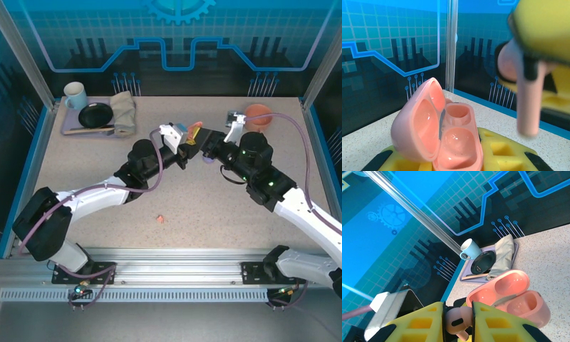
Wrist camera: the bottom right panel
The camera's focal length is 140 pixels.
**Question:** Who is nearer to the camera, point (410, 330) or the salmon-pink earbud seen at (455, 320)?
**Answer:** Point (410, 330).

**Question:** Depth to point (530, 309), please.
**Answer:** 0.111 m.

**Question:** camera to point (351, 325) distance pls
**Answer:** 0.576 m.

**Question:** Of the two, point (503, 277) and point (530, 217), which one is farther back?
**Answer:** Point (530, 217).

